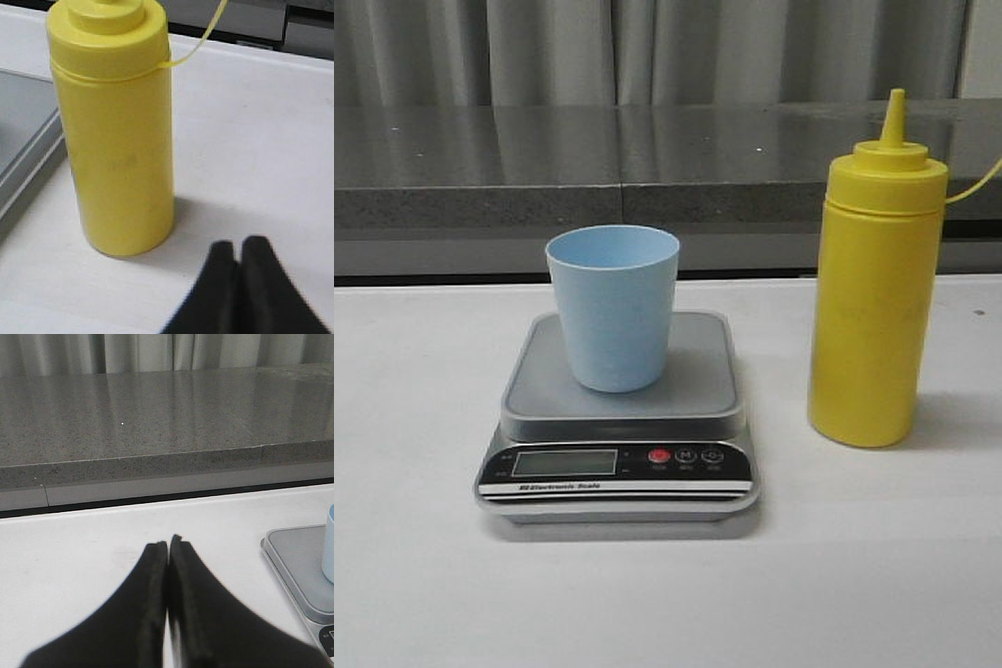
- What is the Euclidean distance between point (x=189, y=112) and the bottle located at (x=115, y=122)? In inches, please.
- The estimated distance from the bottle located at (x=115, y=122) to point (x=189, y=112) is 8.3 inches.
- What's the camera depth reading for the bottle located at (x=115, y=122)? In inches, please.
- The range from the camera to the bottle located at (x=115, y=122) is 11.1 inches.
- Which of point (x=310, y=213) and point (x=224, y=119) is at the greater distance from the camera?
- Of the pair point (x=310, y=213) and point (x=224, y=119), the one farther out is point (x=224, y=119).
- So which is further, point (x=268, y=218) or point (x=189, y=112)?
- Given point (x=268, y=218) and point (x=189, y=112), the farther one from the lens is point (x=189, y=112).
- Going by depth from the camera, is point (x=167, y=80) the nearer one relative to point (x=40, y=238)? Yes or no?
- yes
